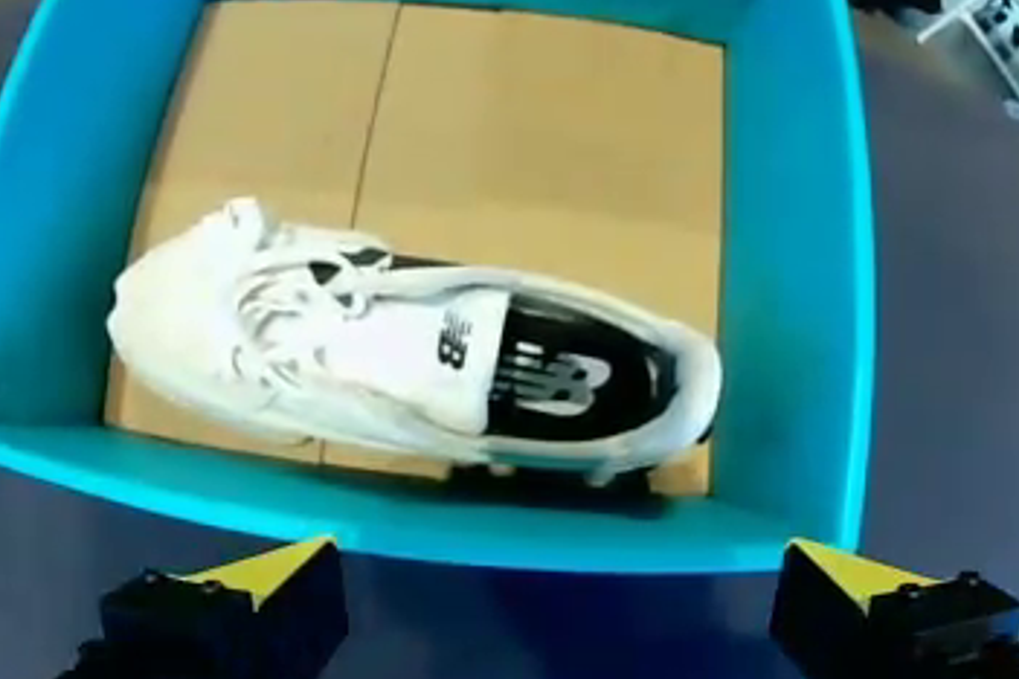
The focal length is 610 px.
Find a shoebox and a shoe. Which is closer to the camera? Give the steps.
Shoebox: at (602, 100), depth ≈ 34.8 cm
Shoe: at (285, 332), depth ≈ 22.5 cm
Comparison: 22.5 < 34.8
Closer: shoe
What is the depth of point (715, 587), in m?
0.320
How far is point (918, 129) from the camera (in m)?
0.386
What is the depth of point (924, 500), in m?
0.346
